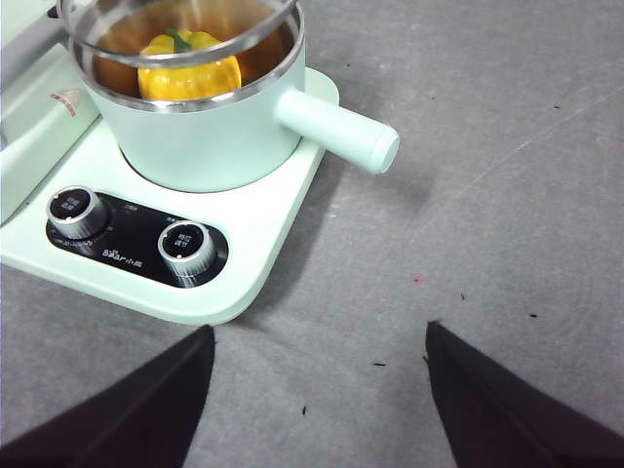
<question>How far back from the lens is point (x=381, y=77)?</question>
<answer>around 492 mm</answer>
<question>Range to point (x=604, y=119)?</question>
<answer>around 455 mm</answer>
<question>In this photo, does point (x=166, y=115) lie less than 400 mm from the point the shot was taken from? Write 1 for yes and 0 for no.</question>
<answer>1</answer>
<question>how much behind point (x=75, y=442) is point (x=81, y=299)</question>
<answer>around 276 mm</answer>
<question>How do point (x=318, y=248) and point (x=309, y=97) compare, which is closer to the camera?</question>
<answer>point (x=309, y=97)</answer>
